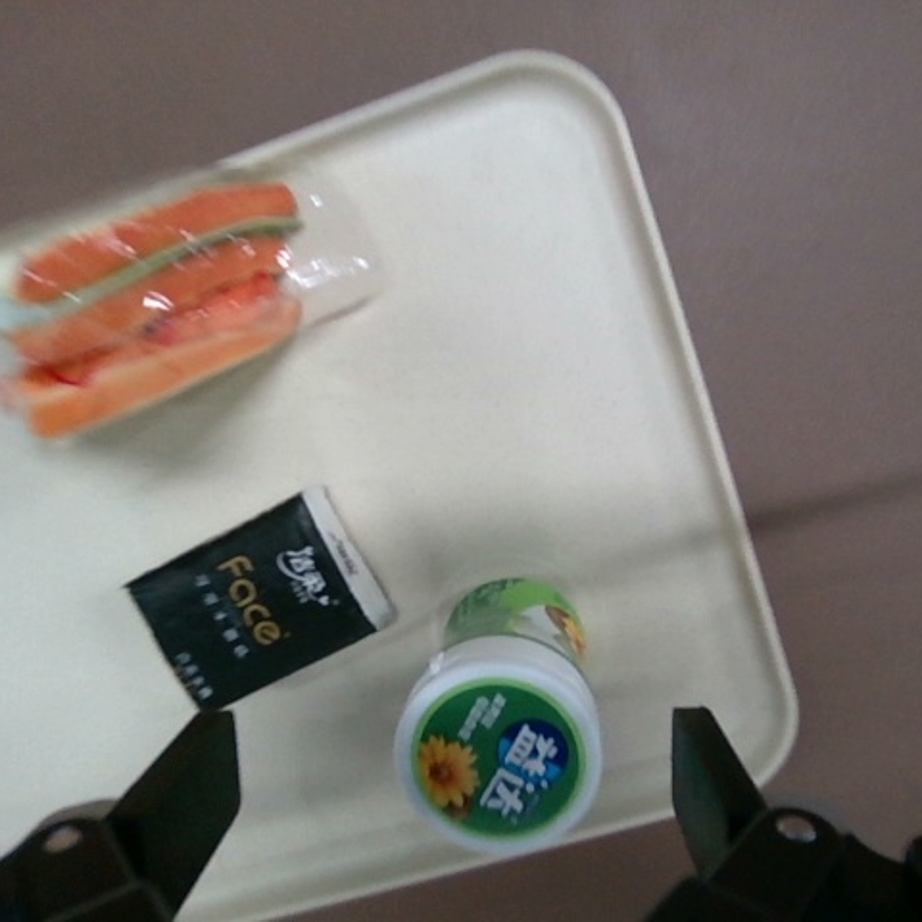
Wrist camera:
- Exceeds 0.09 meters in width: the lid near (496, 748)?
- no
